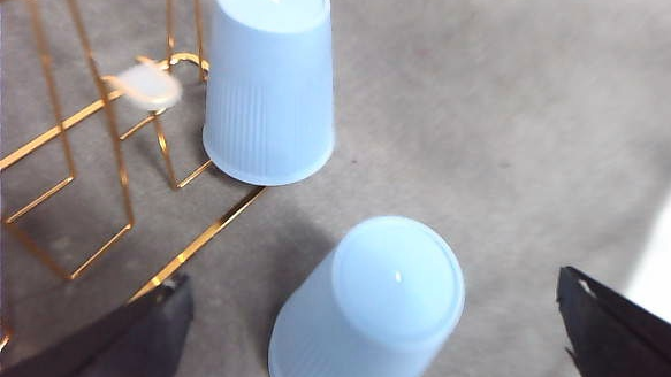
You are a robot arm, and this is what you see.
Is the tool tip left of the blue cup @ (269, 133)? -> no
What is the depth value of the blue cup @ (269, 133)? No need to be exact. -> The depth of the blue cup @ (269, 133) is 29 cm.
